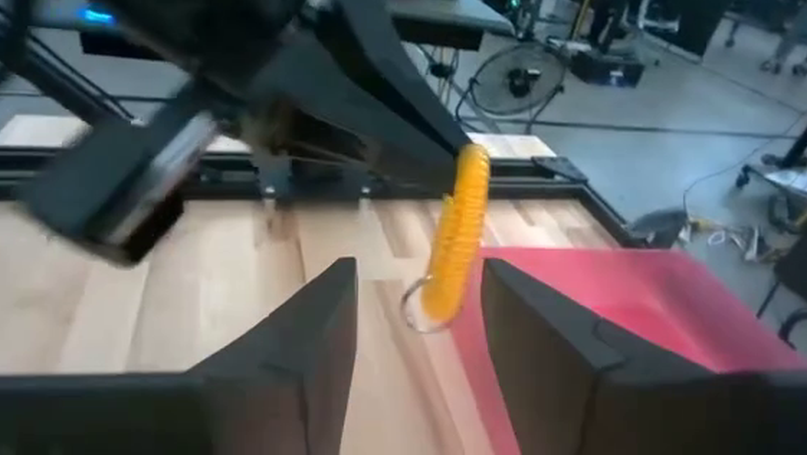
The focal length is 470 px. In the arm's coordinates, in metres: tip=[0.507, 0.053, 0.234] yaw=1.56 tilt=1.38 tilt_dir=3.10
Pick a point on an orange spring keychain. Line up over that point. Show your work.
Orange spring keychain: at (443, 284)
Spot straight below the gripper: below the picture
Offset right in the picture: about 0.011 m
Offset up in the picture: about 0.019 m
Picture right, in the arm's axes = (cos(yaw), sin(yaw)) = (cos(1.56), sin(1.56)) = (0.011, 1.000)
Picture up, in the arm's axes = (-sin(yaw), cos(yaw)) = (-1.000, 0.011)
Move = offset right * picture right + offset up * picture up = 0.011 * (0.011, 1.000) + 0.019 * (-1.000, 0.011) = (-0.019, 0.011) m
Goal = tip + move = (0.507, 0.053) + (-0.019, 0.011) = (0.488, 0.064) m
Distance to move = sqrt((-0.019)^2 + 0.011^2) = 0.022 m
Lined up before the move (within 0.02 m)? 0.022 >= 0.02, so no
